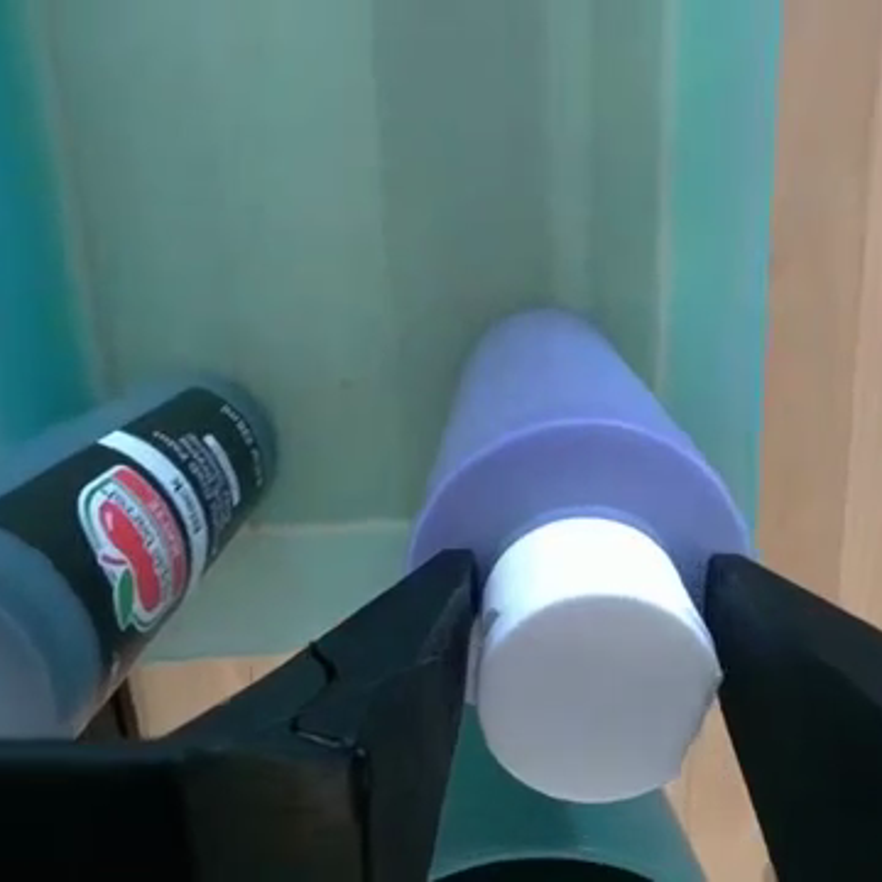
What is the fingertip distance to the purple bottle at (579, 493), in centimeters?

I'd put it at 1.4 centimeters.

